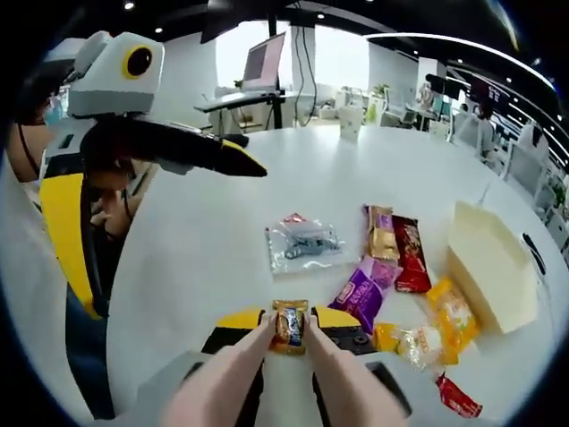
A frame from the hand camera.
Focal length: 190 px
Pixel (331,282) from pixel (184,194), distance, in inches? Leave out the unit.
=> 9.8
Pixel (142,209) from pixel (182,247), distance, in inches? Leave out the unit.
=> 5.6
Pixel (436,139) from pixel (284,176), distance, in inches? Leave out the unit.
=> 31.2
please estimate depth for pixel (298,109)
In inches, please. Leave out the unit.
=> 78.7
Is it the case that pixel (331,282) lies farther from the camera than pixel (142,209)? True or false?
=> False.
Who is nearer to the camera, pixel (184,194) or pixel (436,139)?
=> pixel (184,194)
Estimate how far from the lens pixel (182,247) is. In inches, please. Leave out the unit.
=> 7.4
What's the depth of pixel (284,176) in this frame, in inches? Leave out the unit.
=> 11.6
